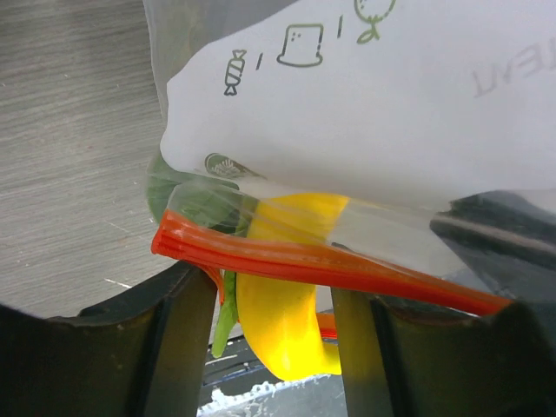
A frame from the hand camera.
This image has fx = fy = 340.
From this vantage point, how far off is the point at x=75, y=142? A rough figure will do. 0.23 meters from the camera.
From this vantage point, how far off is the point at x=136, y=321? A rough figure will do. 0.06 meters from the camera.
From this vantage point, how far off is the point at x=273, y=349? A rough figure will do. 0.13 meters from the camera.
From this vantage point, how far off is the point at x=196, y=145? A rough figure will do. 0.11 meters from the camera.
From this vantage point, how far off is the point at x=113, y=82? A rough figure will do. 0.22 meters from the camera.
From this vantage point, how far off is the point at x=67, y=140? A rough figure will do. 0.23 meters from the camera.
